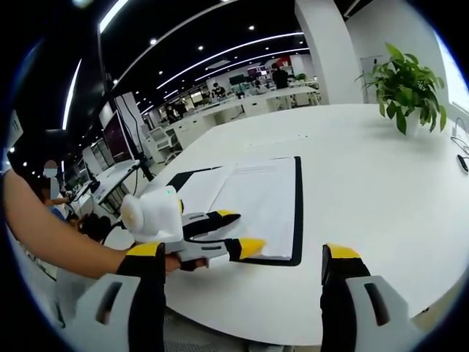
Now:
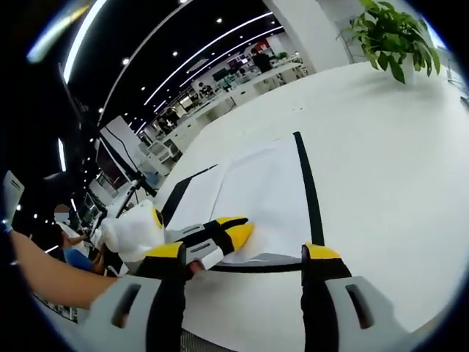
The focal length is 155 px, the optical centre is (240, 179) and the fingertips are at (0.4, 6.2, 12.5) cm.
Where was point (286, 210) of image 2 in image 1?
[276, 219]
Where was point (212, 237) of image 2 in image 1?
[215, 229]
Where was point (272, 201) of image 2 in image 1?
[266, 210]
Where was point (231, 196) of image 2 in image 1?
[231, 198]
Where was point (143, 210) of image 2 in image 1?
[170, 197]
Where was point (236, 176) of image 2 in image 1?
[237, 181]
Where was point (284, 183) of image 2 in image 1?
[279, 198]
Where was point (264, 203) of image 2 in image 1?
[259, 210]
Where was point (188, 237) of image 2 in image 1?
[193, 221]
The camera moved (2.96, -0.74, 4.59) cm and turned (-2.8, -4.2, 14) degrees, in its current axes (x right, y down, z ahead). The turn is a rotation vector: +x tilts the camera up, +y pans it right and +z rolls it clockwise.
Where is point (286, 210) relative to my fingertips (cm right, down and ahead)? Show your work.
Match in image 1: (276, 219)
Lens distortion: small
With the camera's turn undone = (276, 219) rotated by (2.8, 4.2, -14) degrees = (296, 201)
Shift in x = 296 - 286 = 10 px
Pixels from centre = 296 - 240 = 56 px
Depth = (focal length * move right - pixels from centre * move ahead) / shift = (155 * 2.96 - 56 * 4.59) / 10 = (458.8 - 257.04) / 10 = 201.76 / 10 = 20.2 cm
Right of the camera: about 6.2 cm
Down from the camera: about 4.2 cm
From the fingertips = (right, down, depth) - fingertips = (6.2, 4.2, 20.2) - (0.4, 6.2, 12.5) = (5.8, -2.0, 7.7) cm
Between the fingers? no
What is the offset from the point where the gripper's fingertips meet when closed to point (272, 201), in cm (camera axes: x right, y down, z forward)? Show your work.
Match in image 1: (266, 210)
Lens distortion: small
With the camera's turn undone = (266, 210) rotated by (2.8, 4.2, -14) degrees = (283, 194)
Shift in x = 283 - 272 = 11 px
Pixels from centre = 283 - 240 = 43 px
Depth = (focal length * move right - pixels from centre * move ahead) / shift = (155 * 2.96 - 43 * 4.59) / 11 = (458.8 - 197.37) / 11 = 261.43 / 11 = 23.8 cm
Right of the camera = (x - centre x) * depth / focal length = (272 - 240) * 23.8 / 155 = 4.9 cm
Down from the camera = (y - centre y) * depth / focal length = (201 - 179) * 23.8 / 155 = 3.4 cm
From the fingertips = (right, down, depth) - fingertips = (4.9, 3.4, 23.8) - (0.4, 6.2, 12.5) = (4.5, -2.8, 11.3) cm
Between the fingers? no
